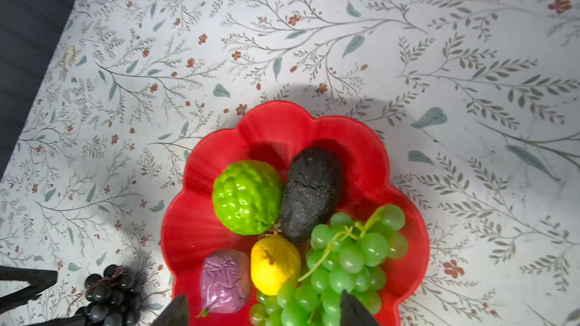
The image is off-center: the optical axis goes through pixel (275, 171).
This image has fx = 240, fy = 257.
> Give me the position of the avocado, taking the gripper's closed fingertip point as the reference, in centimeters along the camera axes (x right, y down, z forward).
(4.2, -3.4, 12.1)
